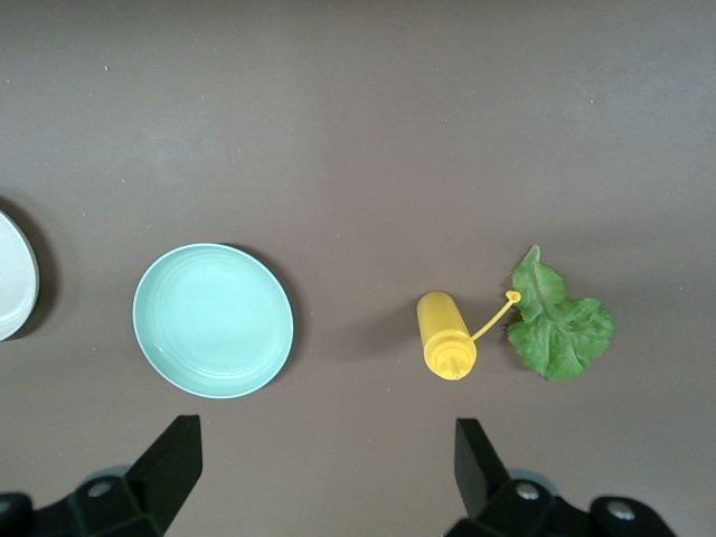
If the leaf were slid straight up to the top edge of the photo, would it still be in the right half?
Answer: yes
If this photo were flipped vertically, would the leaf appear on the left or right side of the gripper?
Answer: right
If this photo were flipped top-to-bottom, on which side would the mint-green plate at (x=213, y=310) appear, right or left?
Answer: left
